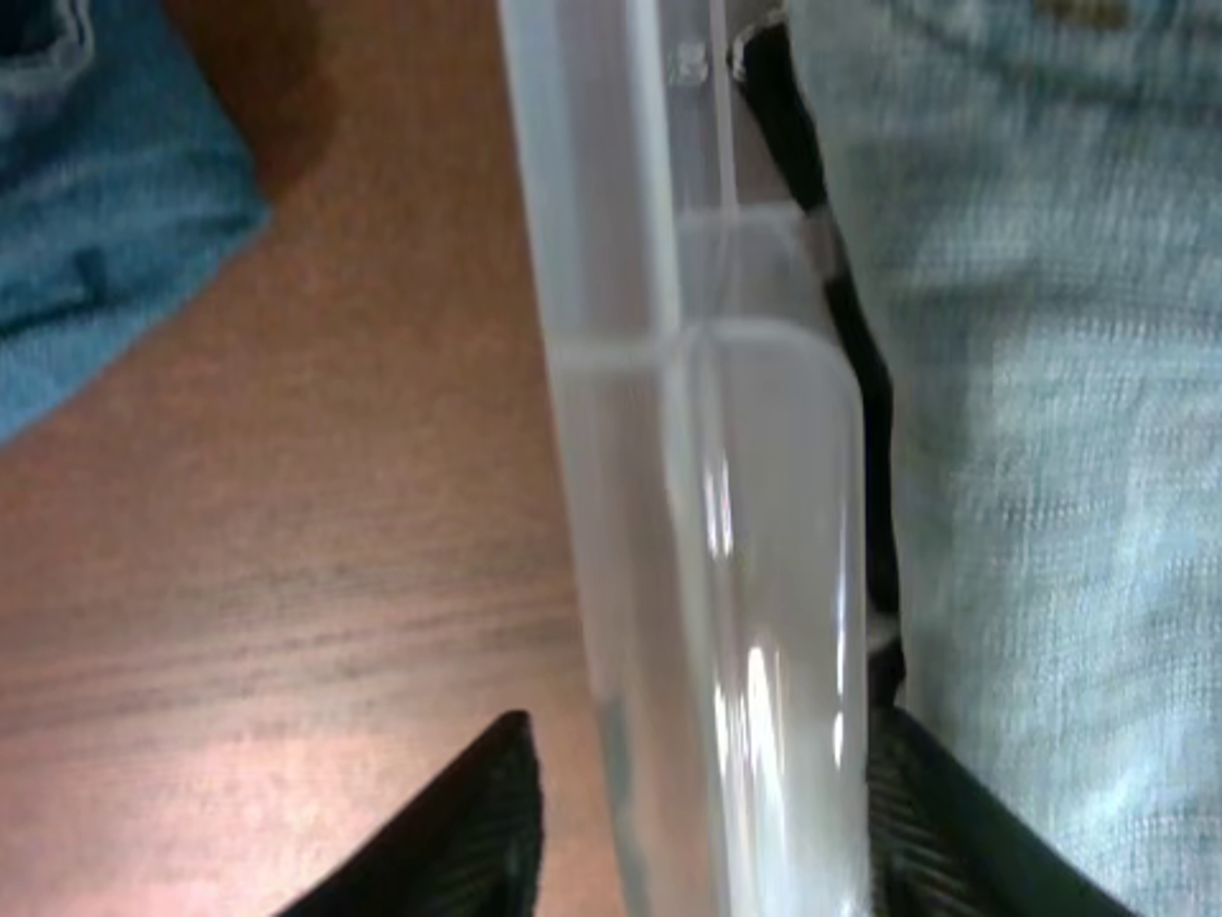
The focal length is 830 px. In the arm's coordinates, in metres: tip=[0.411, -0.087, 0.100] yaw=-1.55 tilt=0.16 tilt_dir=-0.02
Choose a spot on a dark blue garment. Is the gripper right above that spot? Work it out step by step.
Dark blue garment: pixel (77, 199)
Going straight down, the gripper lands at: (704, 468)
Error right in the picture ~ -0.112 m
Error up in the picture ~ 0.061 m
Picture right, in the arm's axes = (cos(yaw), sin(yaw)) = (cos(-1.55), sin(-1.55)) = (0.021, -1.000)
Picture up, in the arm's axes = (-sin(yaw), cos(yaw)) = (1.000, 0.021)
Move = error right * picture right + error up * picture up = -0.112 * (0.021, -1.000) + 0.061 * (1.000, 0.021) = (0.059, 0.113) m
Goal = tip + move = (0.411, -0.087) + (0.059, 0.113) = (0.470, 0.026) m
Length of the move = sqrt(0.059**2 + 0.113**2) = 0.127 m
Lined up (within 0.02 m)? 0.127 >= 0.02, so no
